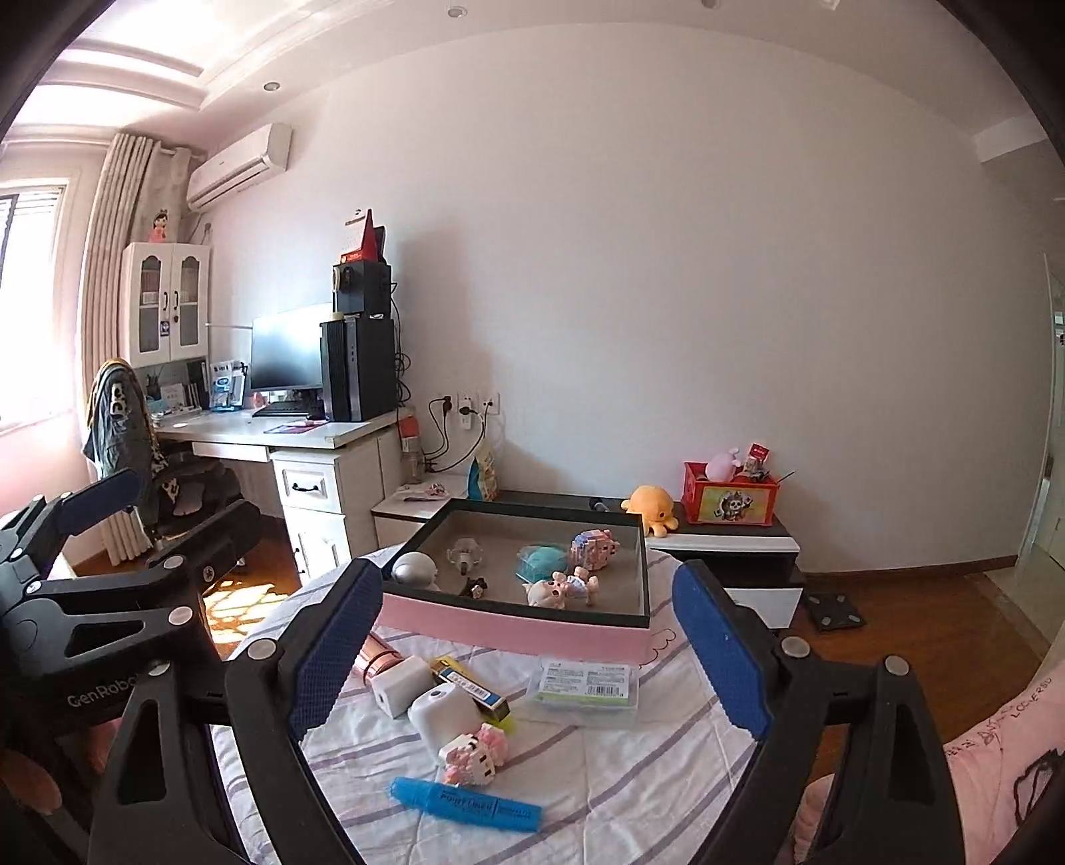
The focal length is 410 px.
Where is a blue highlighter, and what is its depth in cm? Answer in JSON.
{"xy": [466, 806], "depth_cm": 19.4}
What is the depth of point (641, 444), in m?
1.521
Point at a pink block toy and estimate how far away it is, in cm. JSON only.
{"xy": [474, 756], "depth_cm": 21.8}
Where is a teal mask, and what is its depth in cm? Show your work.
Pixel: (541, 561)
Endpoints: (515, 567), (566, 559)
Size in the image = sqrt((566 - 515)^2 + (567 - 559)^2) = 52 px
Actual size ≈ 6.3 cm
Distance from the camera = focal length * actual size / size in the image = 410 * 6.3 / 52 = 49.7 cm
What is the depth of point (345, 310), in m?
1.322
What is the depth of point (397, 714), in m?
0.279
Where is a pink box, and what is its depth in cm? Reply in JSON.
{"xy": [513, 629], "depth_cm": 36.4}
